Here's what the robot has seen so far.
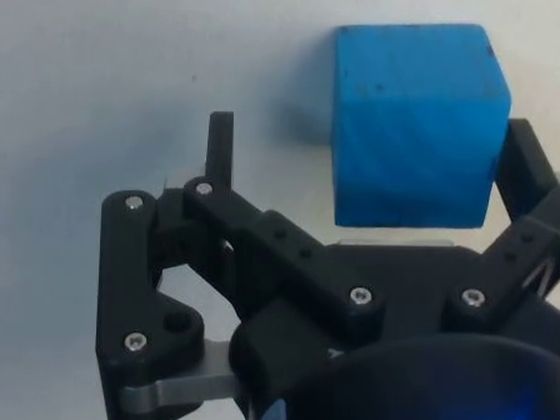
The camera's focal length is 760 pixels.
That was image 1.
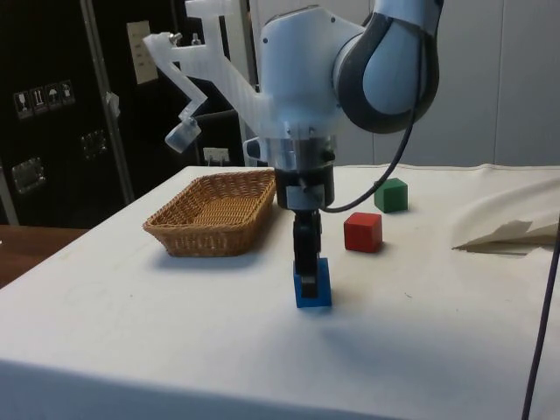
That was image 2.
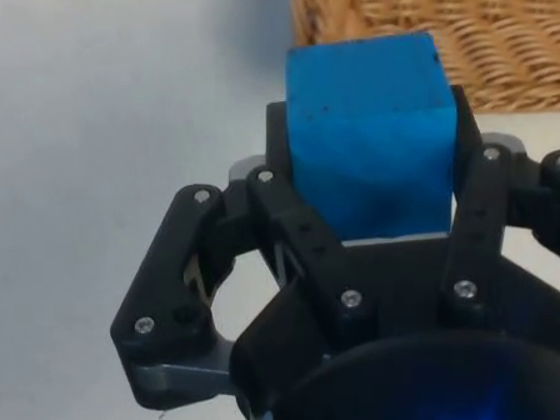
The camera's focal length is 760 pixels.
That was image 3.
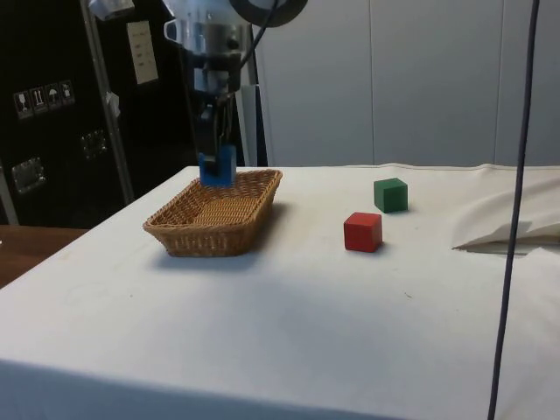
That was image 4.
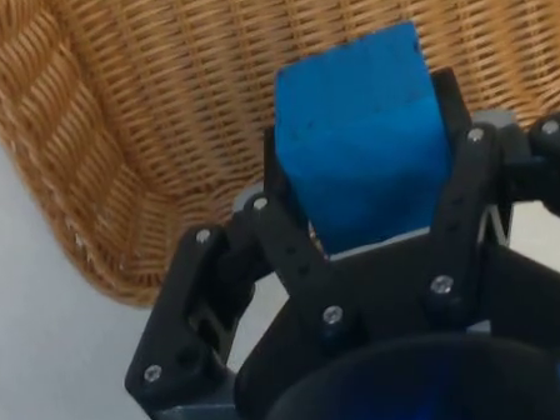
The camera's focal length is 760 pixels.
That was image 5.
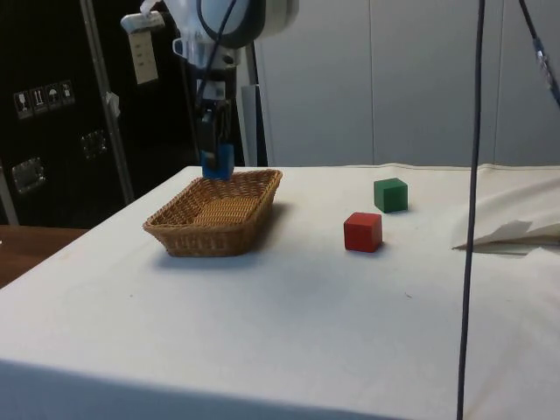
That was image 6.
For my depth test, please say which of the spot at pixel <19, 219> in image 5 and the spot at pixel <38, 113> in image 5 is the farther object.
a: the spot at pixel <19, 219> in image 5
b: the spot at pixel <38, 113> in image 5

a: the spot at pixel <19, 219> in image 5

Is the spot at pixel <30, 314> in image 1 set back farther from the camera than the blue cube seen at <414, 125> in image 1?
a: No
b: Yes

b: Yes

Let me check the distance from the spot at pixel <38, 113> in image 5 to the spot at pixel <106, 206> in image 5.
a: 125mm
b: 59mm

b: 59mm

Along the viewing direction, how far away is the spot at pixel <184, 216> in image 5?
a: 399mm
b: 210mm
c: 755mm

a: 399mm

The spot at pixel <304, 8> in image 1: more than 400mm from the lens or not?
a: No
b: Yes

a: No

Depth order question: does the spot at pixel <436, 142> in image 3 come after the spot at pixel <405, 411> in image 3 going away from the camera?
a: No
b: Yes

b: Yes

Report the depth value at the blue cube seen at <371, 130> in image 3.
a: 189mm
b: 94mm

a: 189mm

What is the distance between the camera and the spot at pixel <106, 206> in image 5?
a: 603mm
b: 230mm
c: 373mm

c: 373mm

